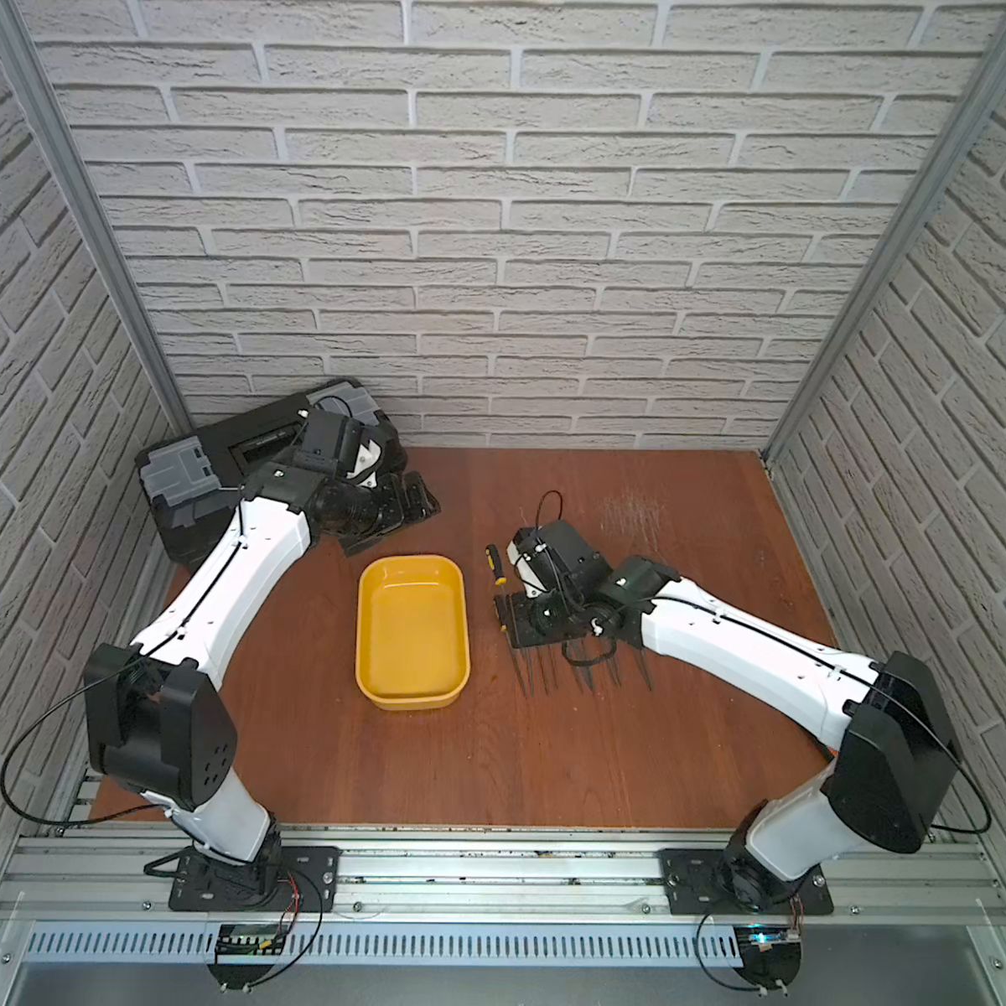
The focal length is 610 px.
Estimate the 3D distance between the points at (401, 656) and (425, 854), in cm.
27.4
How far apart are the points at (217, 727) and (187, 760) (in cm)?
3.0
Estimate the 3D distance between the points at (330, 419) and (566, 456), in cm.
68.2
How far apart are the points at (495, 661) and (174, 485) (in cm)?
56.3
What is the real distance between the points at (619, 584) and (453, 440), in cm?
71.8
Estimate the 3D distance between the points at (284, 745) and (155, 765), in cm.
43.5
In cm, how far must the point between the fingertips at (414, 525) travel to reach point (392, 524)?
10.7
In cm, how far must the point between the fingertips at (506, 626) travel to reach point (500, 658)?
13.4
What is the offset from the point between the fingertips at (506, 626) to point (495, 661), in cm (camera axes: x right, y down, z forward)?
-0.9, 7.6, 11.1
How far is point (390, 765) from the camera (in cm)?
84.7
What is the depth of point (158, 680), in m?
0.476
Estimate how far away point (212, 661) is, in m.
0.465
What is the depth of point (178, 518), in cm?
90.4
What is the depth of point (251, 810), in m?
0.632
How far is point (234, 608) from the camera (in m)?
0.495
